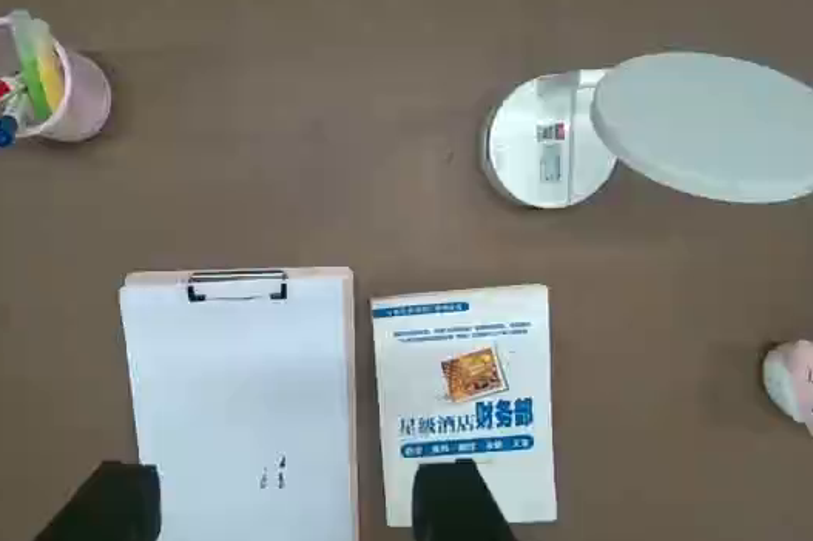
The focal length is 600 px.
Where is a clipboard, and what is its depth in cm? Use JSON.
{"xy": [239, 355], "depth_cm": 58.8}
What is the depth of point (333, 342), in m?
0.59
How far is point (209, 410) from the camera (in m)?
0.60
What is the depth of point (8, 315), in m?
0.59
